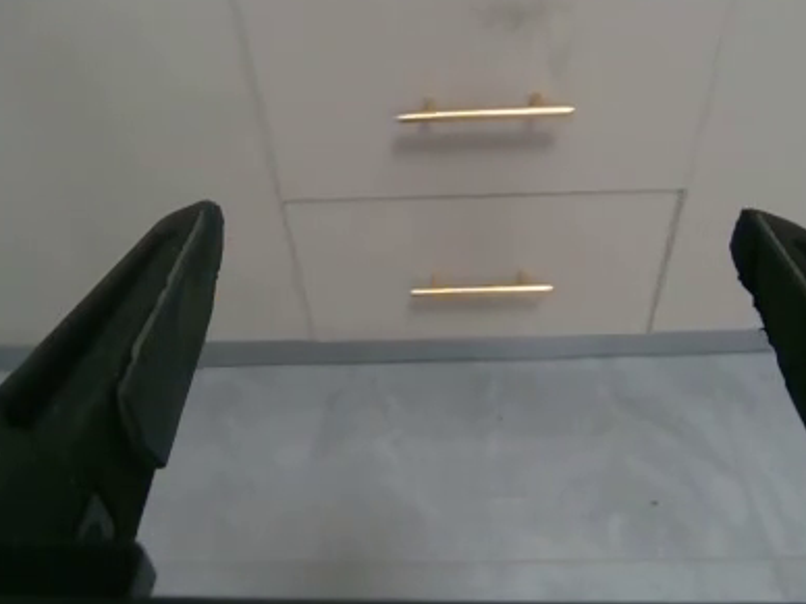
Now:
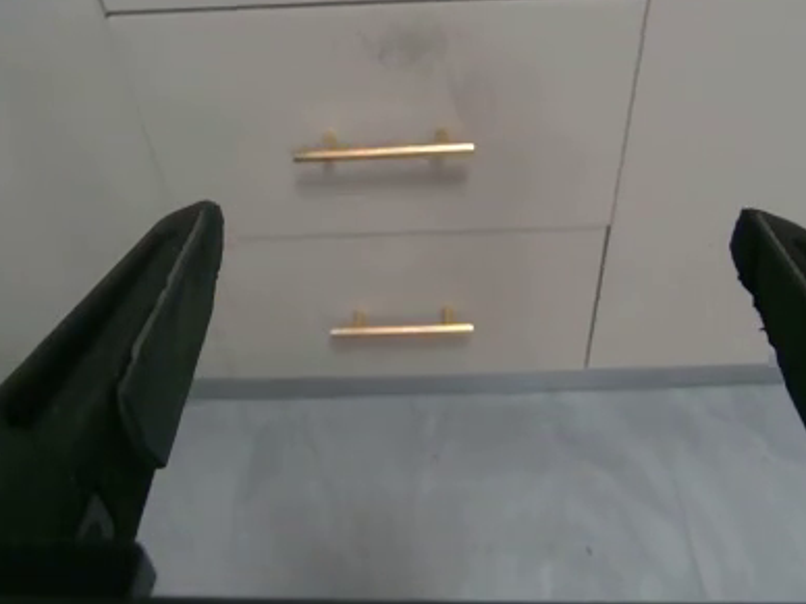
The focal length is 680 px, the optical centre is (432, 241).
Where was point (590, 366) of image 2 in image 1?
[655, 328]
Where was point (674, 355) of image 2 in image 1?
[727, 324]
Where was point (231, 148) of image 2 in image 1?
[336, 110]
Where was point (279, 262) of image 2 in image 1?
[365, 225]
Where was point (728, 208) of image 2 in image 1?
[793, 175]
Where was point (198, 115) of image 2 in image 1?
[310, 77]
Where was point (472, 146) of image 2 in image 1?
[566, 109]
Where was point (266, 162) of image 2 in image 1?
[367, 125]
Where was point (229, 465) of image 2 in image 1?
[306, 423]
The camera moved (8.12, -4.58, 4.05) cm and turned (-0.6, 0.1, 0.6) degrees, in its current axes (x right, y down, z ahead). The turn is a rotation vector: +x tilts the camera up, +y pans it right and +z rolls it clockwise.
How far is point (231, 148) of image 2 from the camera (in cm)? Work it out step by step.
Same point in image 1: (336, 110)
Lens distortion: small
Without the rotation = (336, 110) rotated by (0.6, -0.1, -0.6) degrees = (333, 104)
Parallax in x = 333 - 231 = 102 px
Pixels from centre = 333 - 432 = -99 px
Depth = (focal length × move right - pixels from centre × move ahead) / parallax = (680 × 8.12 - (-99) × 4.05) / 102 = (5521.6 - (-400.95)) / 102 = 5922.55 / 102 = 58.1 cm
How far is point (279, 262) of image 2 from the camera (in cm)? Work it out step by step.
Same point in image 1: (365, 225)
Lens distortion: small
Without the rotation = (365, 225) rotated by (0.6, -0.1, -0.6) degrees = (364, 219)
Parallax in x = 364 - 279 = 85 px
Pixels from centre = 364 - 432 = -68 px
Depth = (focal length × move right - pixels from centre × move ahead) / parallax = (680 × 8.12 - (-68) × 4.05) / 85 = (5521.6 - (-275.4)) / 85 = 5797 / 85 = 68.2 cm
